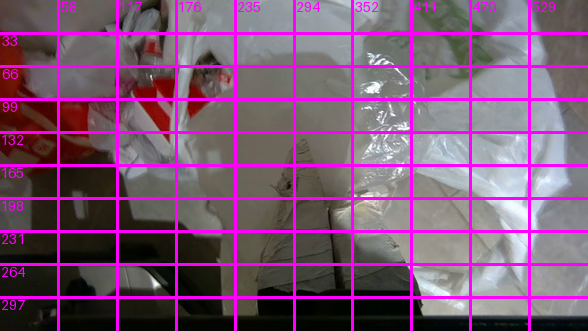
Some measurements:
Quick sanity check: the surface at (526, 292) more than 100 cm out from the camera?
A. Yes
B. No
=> B
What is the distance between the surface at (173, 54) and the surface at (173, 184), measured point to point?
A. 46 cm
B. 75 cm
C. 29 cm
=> C
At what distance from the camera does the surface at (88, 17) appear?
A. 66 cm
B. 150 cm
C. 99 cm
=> A
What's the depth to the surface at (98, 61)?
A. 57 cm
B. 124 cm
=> A
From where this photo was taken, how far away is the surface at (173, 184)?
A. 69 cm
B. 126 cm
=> A
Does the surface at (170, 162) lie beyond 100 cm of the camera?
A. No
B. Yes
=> A
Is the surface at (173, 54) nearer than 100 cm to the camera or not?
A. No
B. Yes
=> B
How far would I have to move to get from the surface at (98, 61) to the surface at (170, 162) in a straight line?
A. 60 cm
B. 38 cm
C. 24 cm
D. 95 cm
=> C
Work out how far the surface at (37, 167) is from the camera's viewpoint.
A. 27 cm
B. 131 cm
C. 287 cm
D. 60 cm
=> D
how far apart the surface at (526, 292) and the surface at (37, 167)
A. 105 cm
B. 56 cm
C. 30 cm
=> A
